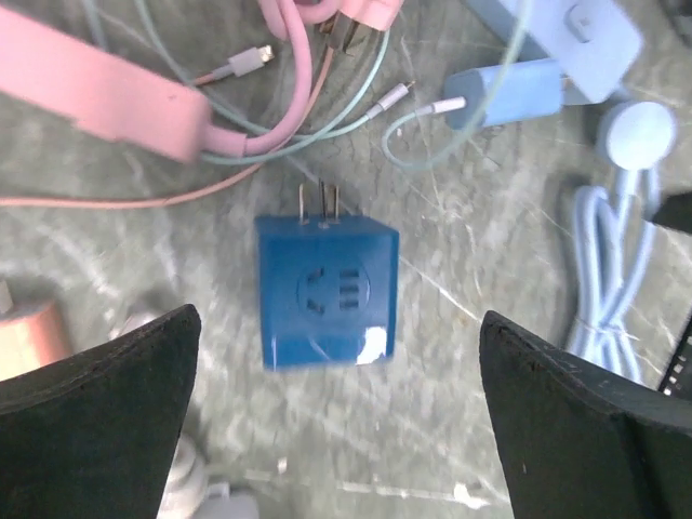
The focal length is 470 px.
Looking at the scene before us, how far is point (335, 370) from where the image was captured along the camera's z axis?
0.27 m

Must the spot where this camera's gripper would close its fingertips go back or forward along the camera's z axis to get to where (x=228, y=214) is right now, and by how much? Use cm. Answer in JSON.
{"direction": "forward", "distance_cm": 8.8}

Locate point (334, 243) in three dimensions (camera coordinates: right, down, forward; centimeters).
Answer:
(-0.4, -0.6, 19.2)

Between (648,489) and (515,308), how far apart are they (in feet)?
0.78

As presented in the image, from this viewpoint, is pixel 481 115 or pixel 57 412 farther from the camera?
pixel 481 115

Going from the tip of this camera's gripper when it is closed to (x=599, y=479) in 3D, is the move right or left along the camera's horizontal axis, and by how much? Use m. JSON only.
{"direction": "right", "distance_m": 0.043}

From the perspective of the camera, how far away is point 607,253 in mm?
266

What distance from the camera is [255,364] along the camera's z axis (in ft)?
0.85

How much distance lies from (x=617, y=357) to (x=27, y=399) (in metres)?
0.32

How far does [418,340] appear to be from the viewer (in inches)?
10.96

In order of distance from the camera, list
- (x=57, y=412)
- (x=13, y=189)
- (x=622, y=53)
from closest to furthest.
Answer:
(x=57, y=412) < (x=13, y=189) < (x=622, y=53)

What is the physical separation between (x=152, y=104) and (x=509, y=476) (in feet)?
0.56

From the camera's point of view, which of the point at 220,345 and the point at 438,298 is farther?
the point at 438,298

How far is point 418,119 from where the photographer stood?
24.9 centimetres

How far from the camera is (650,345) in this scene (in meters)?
0.32

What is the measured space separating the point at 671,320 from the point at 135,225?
352 mm

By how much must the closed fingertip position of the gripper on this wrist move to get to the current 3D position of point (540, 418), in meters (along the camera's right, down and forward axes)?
(0.043, 0.015, -0.052)

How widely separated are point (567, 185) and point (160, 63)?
232 mm

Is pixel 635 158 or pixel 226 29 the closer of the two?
pixel 226 29

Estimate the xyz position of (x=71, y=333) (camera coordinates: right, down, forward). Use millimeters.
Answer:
(-135, 37, 232)

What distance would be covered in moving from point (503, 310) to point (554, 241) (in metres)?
0.05

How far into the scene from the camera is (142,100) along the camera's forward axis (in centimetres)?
17.3

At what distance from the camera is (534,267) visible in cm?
28.6

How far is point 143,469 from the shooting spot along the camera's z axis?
4.30 inches

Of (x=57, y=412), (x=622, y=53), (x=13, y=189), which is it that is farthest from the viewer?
(x=622, y=53)

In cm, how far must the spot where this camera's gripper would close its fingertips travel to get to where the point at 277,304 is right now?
5.0

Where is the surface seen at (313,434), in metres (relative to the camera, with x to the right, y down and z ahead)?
(-0.019, 0.103, 0.276)
